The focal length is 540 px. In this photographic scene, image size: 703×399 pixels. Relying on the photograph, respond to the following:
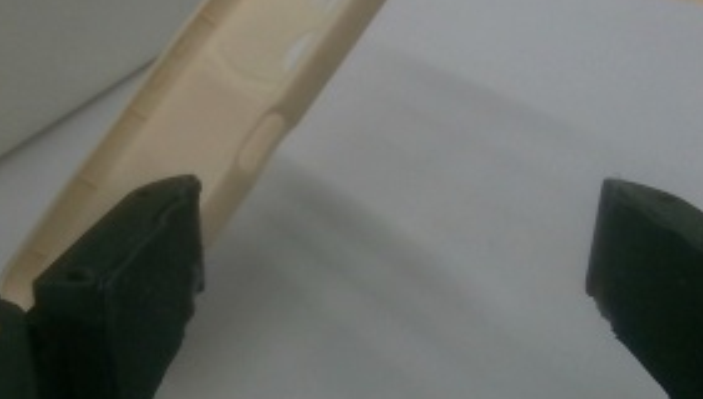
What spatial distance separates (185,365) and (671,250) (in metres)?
0.182

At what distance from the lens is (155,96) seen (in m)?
0.212

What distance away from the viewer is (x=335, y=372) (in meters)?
0.202

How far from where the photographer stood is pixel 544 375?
191mm

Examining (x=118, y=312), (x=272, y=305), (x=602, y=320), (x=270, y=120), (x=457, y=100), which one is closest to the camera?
(x=118, y=312)

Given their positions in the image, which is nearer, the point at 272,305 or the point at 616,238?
the point at 616,238

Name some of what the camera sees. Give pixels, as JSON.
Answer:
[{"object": "case", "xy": [255, 105]}]

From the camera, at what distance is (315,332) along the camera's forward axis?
21.3cm

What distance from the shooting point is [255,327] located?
8.59 inches

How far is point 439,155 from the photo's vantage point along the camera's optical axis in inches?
10.23

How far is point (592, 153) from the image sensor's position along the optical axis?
0.247m

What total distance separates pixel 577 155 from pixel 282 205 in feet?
0.450

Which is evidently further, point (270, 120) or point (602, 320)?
point (602, 320)

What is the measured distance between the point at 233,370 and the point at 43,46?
0.204 m

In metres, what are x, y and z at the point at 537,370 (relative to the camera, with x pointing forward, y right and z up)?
(0.193, 0.065, -0.059)

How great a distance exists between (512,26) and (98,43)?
241 millimetres

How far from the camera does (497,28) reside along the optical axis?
314 mm

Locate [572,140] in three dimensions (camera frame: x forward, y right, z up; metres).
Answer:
(0.254, 0.104, 0.028)
